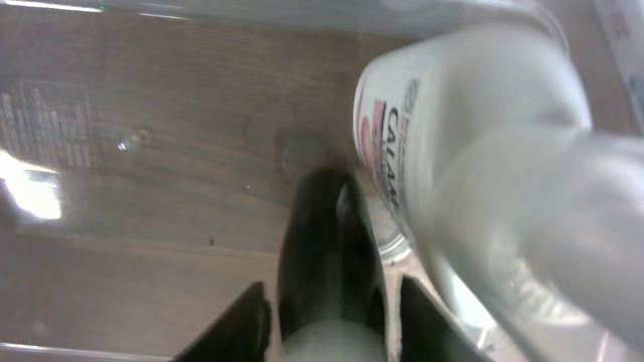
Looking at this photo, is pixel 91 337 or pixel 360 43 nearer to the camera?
pixel 360 43

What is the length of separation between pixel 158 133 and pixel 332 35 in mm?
95

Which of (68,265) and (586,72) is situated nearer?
(586,72)

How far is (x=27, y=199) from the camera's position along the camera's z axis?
0.563ft

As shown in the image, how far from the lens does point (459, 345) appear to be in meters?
0.062

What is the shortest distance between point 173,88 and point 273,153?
55mm

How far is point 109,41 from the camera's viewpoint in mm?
146

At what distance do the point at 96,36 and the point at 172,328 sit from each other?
16.3cm

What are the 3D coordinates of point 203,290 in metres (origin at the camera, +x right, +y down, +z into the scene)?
(-0.066, 0.063, 0.187)

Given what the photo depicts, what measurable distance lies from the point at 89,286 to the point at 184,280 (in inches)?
2.26

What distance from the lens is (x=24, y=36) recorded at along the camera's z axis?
0.480 ft

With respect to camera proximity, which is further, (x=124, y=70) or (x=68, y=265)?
(x=68, y=265)

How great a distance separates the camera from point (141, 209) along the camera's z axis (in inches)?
6.77

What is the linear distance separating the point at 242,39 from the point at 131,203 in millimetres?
102

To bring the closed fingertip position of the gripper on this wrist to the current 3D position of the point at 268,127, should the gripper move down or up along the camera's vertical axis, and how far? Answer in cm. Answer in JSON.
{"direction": "up", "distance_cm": 6.0}

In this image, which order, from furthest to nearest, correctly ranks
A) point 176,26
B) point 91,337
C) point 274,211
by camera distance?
1. point 91,337
2. point 274,211
3. point 176,26

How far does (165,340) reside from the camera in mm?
200

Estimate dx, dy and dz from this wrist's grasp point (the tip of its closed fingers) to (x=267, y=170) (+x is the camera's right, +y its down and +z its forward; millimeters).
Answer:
(-26, -40, 68)

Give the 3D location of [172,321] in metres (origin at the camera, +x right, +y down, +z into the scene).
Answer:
(-0.088, 0.085, 0.195)

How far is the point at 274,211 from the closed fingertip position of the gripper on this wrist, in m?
0.081

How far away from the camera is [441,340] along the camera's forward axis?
6.3cm

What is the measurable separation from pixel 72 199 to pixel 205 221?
0.071 meters

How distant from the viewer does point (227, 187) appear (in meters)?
0.167

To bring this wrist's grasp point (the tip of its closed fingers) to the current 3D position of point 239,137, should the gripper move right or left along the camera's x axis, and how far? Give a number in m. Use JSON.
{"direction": "left", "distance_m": 0.038}

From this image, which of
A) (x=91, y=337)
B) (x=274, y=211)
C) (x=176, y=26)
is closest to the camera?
(x=176, y=26)

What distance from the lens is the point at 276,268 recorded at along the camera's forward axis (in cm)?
18.1

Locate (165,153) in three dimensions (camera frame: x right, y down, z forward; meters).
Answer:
(-0.076, -0.013, 0.162)
